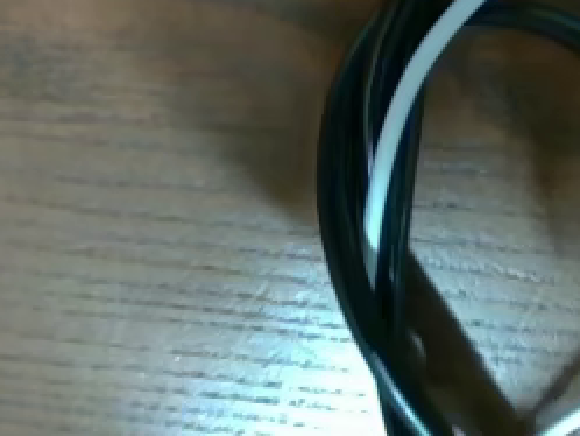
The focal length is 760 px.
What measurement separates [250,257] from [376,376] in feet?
0.098

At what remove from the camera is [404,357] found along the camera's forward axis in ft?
0.392

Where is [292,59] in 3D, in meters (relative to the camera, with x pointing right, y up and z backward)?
(0.001, 0.025, -0.120)

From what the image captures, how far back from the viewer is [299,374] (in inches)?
5.37

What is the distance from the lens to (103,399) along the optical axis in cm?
14.4

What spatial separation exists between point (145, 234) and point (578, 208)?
0.239ft

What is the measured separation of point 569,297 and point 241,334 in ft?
0.189

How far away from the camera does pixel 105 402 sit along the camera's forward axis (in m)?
0.144

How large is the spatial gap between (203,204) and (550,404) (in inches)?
2.77

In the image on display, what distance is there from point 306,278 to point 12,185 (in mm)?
51

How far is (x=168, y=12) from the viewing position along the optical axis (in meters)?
0.122

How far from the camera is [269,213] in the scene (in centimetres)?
12.9

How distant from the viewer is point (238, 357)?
0.451ft

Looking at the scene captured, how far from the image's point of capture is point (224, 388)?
0.140m

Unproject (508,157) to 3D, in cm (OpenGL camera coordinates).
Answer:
(3.5, 1.0, -11.9)

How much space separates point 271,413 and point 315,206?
1.59 inches

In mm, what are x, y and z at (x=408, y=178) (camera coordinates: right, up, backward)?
(19, 6, -120)

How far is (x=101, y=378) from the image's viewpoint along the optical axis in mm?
143

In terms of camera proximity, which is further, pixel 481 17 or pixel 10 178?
pixel 10 178

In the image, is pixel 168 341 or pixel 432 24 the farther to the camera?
pixel 168 341
